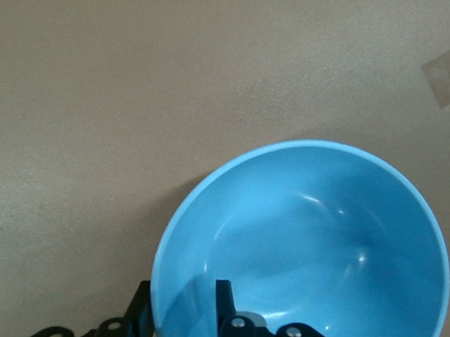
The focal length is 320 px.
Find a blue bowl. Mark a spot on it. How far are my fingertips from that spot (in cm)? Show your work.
Where the fingertips would meet: at (186, 298), depth: about 16.4 cm
Blue bowl: at (325, 241), depth: about 18.4 cm
Forward = object depth - fingertip depth = 18.4 - 16.4 = 2.0 cm
Right of the fingertips: about 7.9 cm
Down from the fingertips: about -2.6 cm
Straight-line distance = sqrt(forward^2 + right^2 + down^2) = sqrt(2.0^2 + 7.9^2 + (-2.6)^2) = 8.6 cm
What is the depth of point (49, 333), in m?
0.109
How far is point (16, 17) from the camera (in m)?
0.175
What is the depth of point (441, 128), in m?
0.193
